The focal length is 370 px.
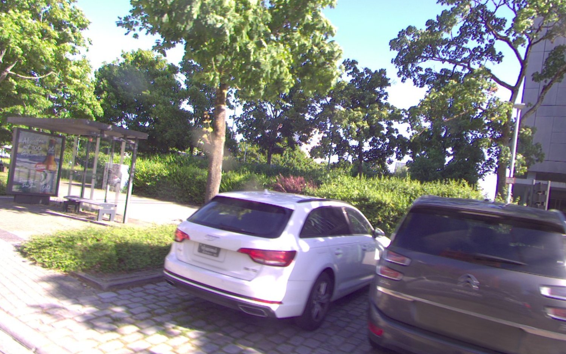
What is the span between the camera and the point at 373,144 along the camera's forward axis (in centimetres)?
2096

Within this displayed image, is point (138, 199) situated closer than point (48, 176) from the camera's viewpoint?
No

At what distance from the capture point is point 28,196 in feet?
37.0

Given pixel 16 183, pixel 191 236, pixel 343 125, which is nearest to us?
pixel 191 236

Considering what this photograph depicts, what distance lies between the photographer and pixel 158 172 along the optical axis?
1977cm

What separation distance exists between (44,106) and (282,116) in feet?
49.7

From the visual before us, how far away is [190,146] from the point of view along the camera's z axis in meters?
27.3

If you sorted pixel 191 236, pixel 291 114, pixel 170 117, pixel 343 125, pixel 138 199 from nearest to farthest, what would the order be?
pixel 191 236 < pixel 343 125 < pixel 138 199 < pixel 291 114 < pixel 170 117

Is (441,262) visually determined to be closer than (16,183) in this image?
Yes

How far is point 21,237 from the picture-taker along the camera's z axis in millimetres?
6500

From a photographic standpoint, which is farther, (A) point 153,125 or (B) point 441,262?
(A) point 153,125

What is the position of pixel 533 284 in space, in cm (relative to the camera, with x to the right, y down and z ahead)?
(177, 73, 252)

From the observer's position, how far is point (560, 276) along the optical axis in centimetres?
254

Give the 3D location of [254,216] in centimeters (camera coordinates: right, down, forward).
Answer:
(-30, 40, 390)

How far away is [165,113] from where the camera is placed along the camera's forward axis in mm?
27255

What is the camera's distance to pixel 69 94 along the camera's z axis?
24.8 m

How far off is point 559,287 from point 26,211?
11.5m

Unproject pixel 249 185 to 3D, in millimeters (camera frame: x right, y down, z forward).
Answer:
(-1439, 374, 16401)

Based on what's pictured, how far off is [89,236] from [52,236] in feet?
5.66

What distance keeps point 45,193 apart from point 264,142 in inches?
564

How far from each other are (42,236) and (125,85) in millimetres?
28824

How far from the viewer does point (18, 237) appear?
646 cm

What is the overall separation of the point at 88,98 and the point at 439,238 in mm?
27336
